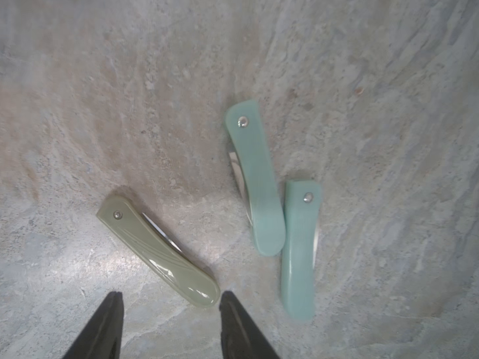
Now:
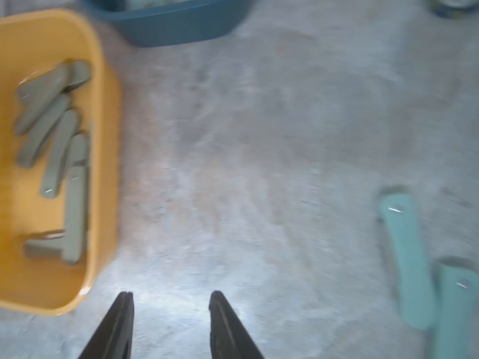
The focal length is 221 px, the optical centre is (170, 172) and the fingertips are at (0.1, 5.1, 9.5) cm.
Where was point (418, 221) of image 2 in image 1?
[266, 135]
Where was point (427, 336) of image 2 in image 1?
[280, 258]
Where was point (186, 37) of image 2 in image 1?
out of view
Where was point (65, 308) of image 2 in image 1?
out of view
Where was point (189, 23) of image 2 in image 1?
out of view
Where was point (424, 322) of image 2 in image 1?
[276, 248]
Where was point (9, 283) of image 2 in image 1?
out of view
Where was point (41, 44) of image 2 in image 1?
out of view
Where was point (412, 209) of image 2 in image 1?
[259, 120]
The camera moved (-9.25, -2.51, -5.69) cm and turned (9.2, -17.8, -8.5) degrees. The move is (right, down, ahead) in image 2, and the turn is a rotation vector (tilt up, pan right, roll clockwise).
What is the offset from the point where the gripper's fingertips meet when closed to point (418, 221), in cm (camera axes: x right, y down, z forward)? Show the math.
In image 1: (266, 135)
Lens distortion: small
Corrected for the turn = (266, 135) rotated by (-9.2, 17.8, 8.5) degrees = (365, 190)
Parallax in x = 365 - 418 = -53 px
Pixels from centre = 365 - 170 = 195 px
Depth = (focal length * move right - pixels from centre * move ahead) / parallax = (221 * (-9.25) - 195 * (-5.69)) / (-53) = (-2044.25 - (-1109.55)) / (-53) = -934.7 / (-53) = 17.6 cm
Right of the camera ~ 19.8 cm
Down from the camera ~ 3.6 cm
Offset = (right, down, depth) - fingertips = (19.8, 3.6, 17.6) - (0.1, 5.1, 9.5) = (19.7, -1.5, 8.1) cm
Between the fingers? no
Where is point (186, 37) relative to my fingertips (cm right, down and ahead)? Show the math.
In image 1: out of view, so can't triangulate
Depth by eye ~ 21.5 cm
Right of the camera ~ 1.6 cm
Down from the camera ~ -12.3 cm
Offset = (right, down, depth) - fingertips = (1.6, -12.3, 21.5) - (0.1, 5.1, 9.5) = (1.5, -17.4, 12.0) cm
Between the fingers? no
